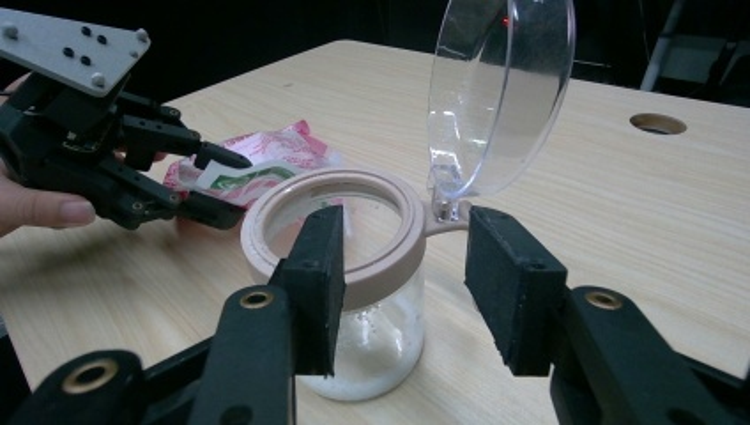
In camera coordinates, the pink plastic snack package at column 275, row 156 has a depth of 11.8 in.
